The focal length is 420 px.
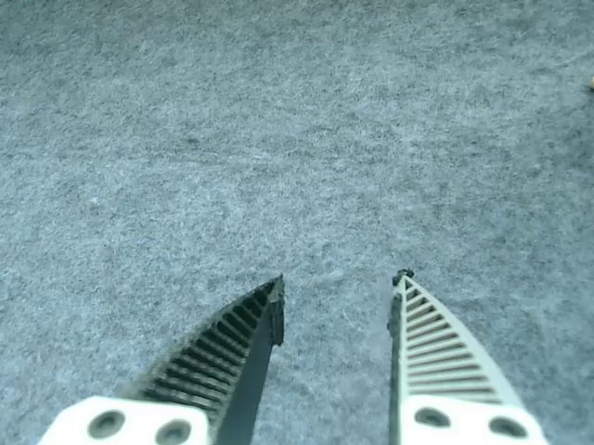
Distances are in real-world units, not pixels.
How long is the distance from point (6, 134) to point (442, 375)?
0.280 m

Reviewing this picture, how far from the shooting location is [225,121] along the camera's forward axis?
0.726 ft

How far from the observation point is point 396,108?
0.201 m

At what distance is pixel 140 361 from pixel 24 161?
14.6cm

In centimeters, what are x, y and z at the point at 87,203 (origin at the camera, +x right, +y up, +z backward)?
(-10.8, 0.9, -21.8)

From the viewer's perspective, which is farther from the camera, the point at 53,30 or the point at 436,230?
the point at 53,30

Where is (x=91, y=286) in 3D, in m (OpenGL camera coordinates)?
(-0.096, -0.030, -0.196)

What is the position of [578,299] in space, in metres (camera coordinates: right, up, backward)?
(0.100, -0.028, -0.149)

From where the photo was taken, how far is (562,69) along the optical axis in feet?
0.624

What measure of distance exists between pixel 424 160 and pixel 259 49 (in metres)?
0.118

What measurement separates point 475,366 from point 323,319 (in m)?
0.088

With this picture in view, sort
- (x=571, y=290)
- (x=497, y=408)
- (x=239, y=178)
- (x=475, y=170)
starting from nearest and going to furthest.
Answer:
(x=497, y=408) → (x=571, y=290) → (x=475, y=170) → (x=239, y=178)

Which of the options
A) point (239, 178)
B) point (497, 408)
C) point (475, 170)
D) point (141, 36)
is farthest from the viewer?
point (141, 36)

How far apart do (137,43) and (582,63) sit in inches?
9.64

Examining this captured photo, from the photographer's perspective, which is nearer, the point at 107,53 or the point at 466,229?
the point at 466,229

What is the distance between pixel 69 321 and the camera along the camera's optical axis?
0.625 feet

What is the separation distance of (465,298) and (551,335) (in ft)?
0.098

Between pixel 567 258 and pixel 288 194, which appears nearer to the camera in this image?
pixel 567 258

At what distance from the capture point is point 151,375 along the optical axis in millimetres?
82

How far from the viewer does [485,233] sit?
166mm

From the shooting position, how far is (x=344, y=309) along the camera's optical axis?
166 millimetres

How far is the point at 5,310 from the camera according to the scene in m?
0.200

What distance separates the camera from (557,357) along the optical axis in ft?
0.471
